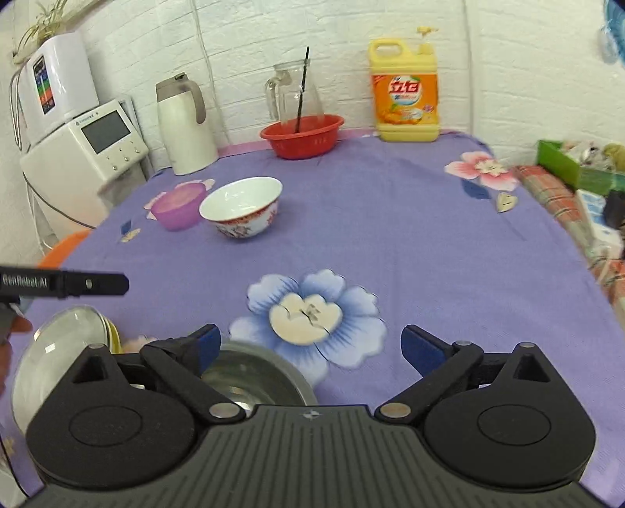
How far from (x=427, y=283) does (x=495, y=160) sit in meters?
0.375

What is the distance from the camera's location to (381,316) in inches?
9.65

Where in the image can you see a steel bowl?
(254, 379)

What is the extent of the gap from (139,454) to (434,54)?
68.9 centimetres

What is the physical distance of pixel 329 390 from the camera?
19.9 cm

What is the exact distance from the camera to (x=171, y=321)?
0.281 meters

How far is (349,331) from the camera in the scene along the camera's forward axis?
239 millimetres

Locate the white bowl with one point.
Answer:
(242,207)

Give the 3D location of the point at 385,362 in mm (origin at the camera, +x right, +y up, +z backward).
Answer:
(56, -83, -209)

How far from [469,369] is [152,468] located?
3.36 inches

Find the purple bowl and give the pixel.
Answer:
(178, 205)

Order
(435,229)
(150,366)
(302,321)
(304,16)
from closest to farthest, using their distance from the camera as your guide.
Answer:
(150,366), (302,321), (435,229), (304,16)

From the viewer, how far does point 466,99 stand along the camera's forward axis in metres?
0.587

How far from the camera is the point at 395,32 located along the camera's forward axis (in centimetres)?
51.8

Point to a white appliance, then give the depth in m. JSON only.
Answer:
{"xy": [86, 149], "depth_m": 0.556}

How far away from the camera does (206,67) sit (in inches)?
24.60

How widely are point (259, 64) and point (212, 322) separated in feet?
2.117

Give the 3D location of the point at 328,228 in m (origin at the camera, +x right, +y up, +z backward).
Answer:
(0.020, 0.033, -0.367)

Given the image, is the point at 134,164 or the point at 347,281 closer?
the point at 347,281

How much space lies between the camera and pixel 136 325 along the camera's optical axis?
0.282 meters

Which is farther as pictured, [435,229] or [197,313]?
[435,229]
